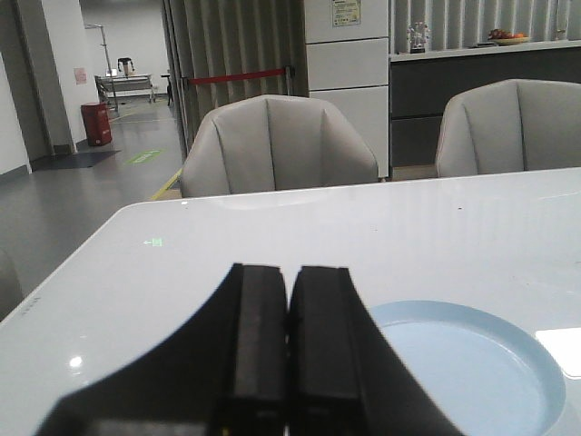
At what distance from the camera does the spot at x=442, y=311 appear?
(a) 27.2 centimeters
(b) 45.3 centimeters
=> b
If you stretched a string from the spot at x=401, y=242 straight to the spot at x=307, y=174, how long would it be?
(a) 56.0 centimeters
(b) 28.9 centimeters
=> a
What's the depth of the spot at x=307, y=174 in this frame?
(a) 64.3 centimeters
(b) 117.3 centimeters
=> b
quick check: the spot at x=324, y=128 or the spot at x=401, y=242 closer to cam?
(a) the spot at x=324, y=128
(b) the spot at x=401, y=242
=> b
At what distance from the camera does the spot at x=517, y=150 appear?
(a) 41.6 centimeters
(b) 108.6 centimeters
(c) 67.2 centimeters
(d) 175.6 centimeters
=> b
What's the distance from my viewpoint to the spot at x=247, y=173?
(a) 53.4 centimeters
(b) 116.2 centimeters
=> b
